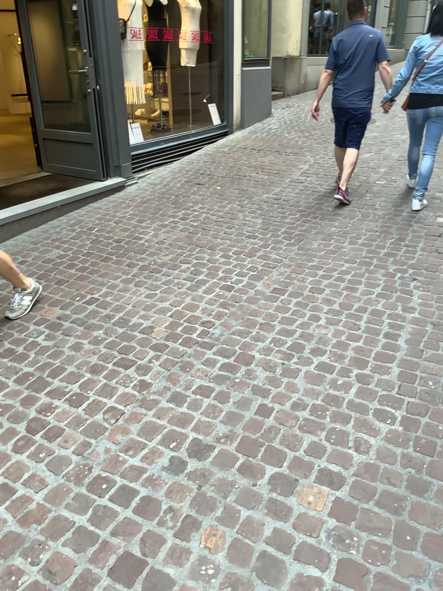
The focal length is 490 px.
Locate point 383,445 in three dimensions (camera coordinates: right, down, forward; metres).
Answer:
(0.66, 0.64, 2.00)

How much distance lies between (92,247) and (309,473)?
2.67m

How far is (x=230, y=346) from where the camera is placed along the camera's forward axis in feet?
8.82

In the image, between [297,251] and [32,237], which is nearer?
[297,251]

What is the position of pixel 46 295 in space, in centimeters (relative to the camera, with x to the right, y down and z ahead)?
(-116, 4, 326)

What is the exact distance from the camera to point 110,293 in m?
3.26

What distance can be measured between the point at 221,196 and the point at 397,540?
3794 millimetres

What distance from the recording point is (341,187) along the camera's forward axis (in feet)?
15.4

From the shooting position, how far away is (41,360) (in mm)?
2635

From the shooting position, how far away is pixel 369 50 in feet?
13.9

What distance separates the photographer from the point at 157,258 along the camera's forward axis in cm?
370

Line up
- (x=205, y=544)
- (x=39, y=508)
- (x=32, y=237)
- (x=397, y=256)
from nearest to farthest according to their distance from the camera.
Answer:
(x=205, y=544) < (x=39, y=508) < (x=397, y=256) < (x=32, y=237)

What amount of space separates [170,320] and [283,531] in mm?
1500

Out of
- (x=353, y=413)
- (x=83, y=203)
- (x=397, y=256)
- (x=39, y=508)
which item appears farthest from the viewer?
(x=83, y=203)

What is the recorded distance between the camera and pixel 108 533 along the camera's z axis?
67.5 inches

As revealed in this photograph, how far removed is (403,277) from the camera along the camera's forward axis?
129 inches

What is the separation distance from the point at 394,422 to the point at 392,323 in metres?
0.82

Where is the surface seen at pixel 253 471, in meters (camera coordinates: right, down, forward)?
(0.13, 0.71, 1.92)

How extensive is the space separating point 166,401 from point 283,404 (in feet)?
1.81

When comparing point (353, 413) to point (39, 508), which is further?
point (353, 413)

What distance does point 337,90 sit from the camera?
4.41m

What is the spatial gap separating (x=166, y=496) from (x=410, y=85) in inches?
149
